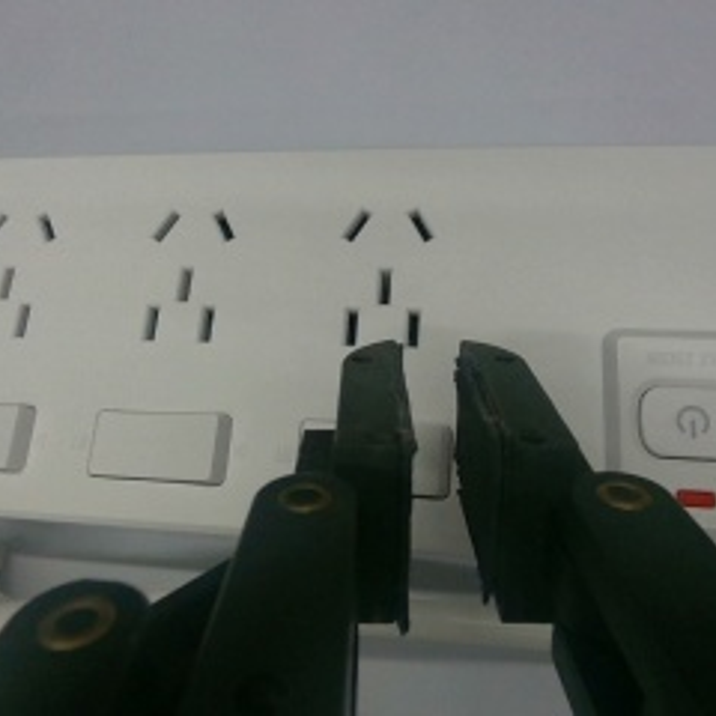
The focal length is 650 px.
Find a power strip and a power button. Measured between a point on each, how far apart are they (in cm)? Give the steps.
Power strip: at (96, 314), depth ~ 14.3 cm
Power button: at (690, 413), depth ~ 11.8 cm
Offset across the image ~ 12.1 cm
Depth offset = 14.3 - 11.8 = 2.5 cm
Straight-line distance = sqrt(offset across the image**2 + depth offset**2) = sqrt(12.1**2 + 2.5**2) = 12.4 cm
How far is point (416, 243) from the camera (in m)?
0.137
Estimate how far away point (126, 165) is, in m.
0.154
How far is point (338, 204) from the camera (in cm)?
14.3
